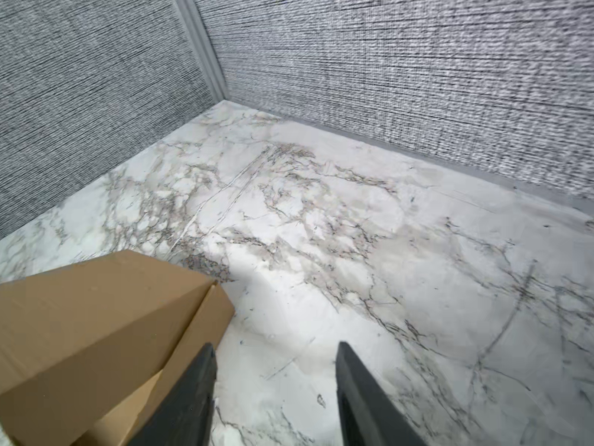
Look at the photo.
### distance from fingertips to the cardboard near (x=48, y=346)? Roughly is fine. Tell me briefly.
137mm.

